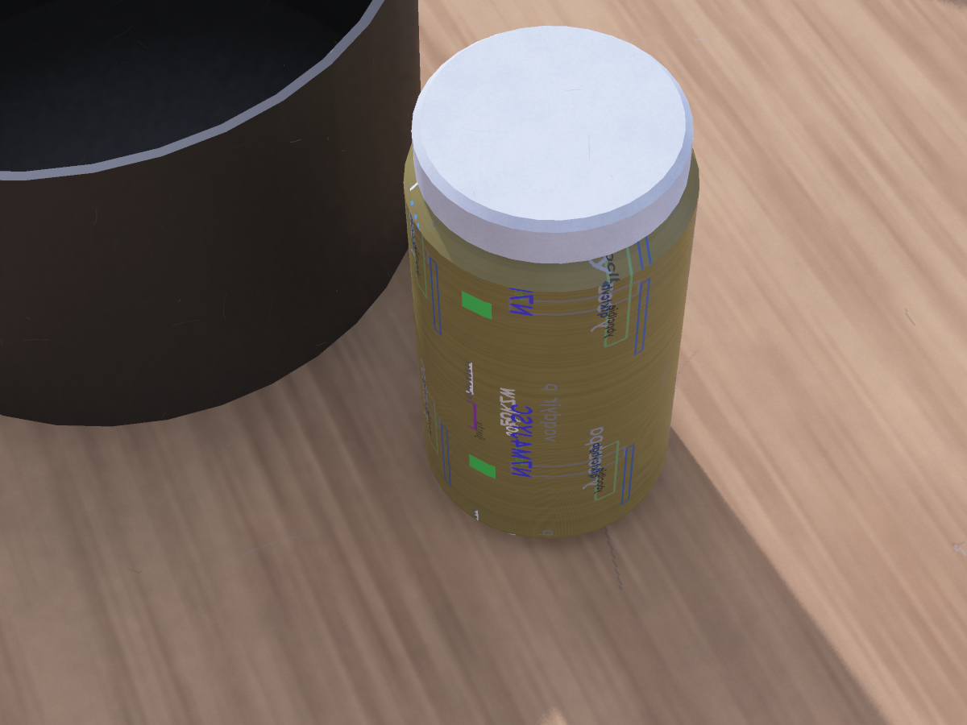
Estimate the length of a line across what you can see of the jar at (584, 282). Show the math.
Physical size ≈ 6.9 cm
Endpoints: (412, 282), (687, 282)
Size in pixels = 687 − 412 = 275 px
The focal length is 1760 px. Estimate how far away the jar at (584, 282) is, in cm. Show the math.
Depth = focal length × physical size / size in pixels = 1760 × 6.9 / 275 = 44.2 cm
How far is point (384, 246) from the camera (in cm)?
54.7
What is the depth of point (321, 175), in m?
0.488
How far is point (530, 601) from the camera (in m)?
0.497
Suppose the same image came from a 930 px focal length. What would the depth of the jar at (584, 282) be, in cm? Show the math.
Depth = focal length × physical size / size in pixels = 930 × 6.9 / 275 = 23.3 cm
